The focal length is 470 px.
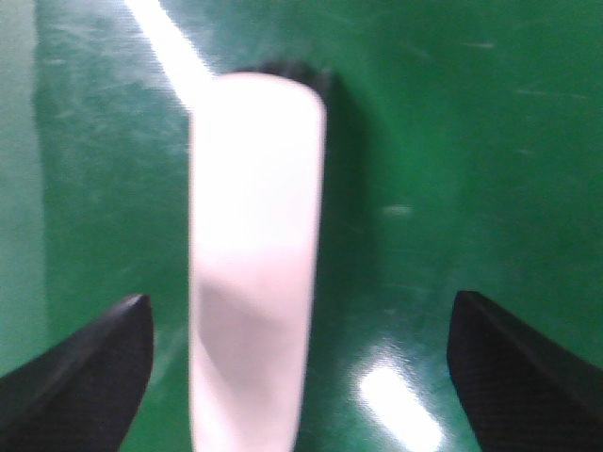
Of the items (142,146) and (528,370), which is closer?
(528,370)

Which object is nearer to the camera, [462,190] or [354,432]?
[462,190]

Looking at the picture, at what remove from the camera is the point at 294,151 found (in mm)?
133

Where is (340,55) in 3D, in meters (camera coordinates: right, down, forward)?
(0.015, -0.060, 0.179)

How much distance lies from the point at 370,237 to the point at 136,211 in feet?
0.332

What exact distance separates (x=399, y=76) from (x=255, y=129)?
0.076m

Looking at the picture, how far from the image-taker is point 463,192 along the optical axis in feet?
0.628

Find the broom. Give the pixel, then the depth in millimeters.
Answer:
(255, 235), 140 millimeters

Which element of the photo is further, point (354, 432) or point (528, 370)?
point (354, 432)

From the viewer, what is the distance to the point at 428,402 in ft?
0.724

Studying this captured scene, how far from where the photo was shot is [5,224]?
20.6 centimetres

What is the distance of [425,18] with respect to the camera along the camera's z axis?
0.174 meters

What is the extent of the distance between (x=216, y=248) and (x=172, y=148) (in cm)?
6.6

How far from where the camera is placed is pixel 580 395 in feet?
0.252

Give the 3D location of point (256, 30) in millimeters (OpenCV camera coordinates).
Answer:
(-17, -69, 178)

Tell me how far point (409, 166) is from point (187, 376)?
139mm

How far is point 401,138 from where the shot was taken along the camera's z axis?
0.613 ft

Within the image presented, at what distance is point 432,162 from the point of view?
0.189m
